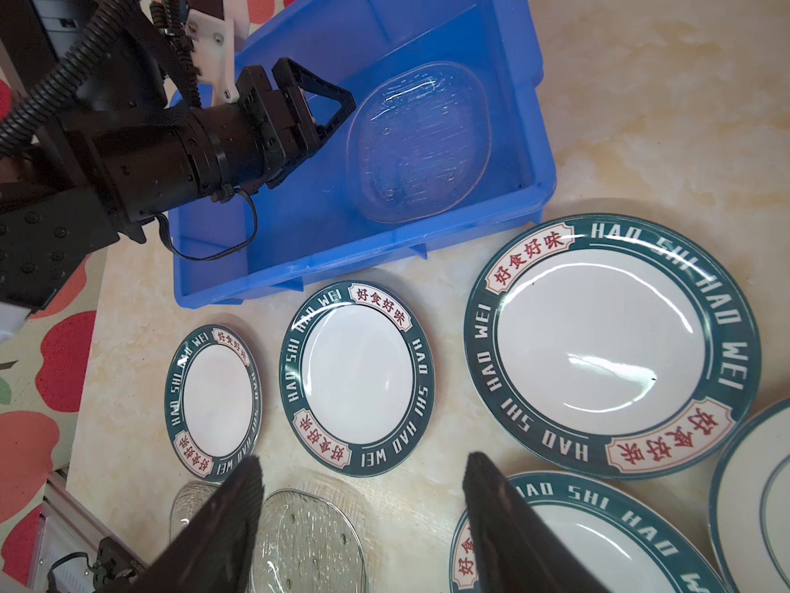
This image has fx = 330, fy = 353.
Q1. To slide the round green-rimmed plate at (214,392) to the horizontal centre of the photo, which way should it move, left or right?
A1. Right

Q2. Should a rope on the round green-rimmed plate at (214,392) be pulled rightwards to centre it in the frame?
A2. Yes

